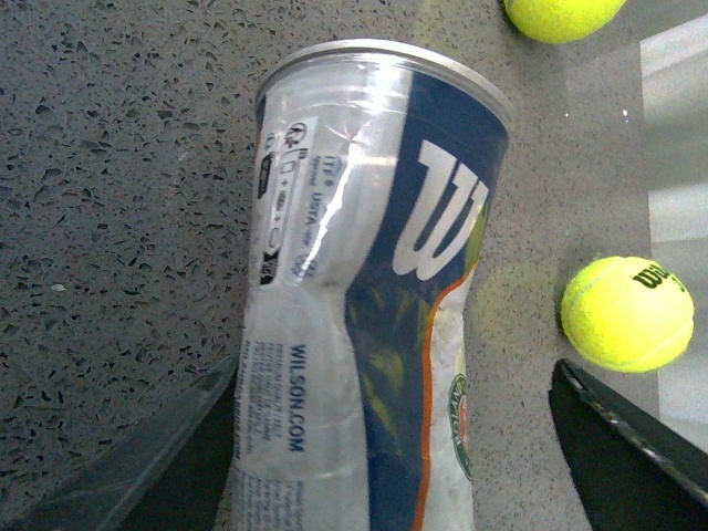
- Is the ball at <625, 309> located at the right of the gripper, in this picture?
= yes
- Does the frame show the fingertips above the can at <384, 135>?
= no
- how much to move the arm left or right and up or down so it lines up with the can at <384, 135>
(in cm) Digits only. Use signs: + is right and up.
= (-0.2, 5.0)
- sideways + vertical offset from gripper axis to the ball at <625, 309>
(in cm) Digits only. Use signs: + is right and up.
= (13.4, -6.3)
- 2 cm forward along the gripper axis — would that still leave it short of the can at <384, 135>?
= no
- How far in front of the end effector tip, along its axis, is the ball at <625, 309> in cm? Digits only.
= 11.4
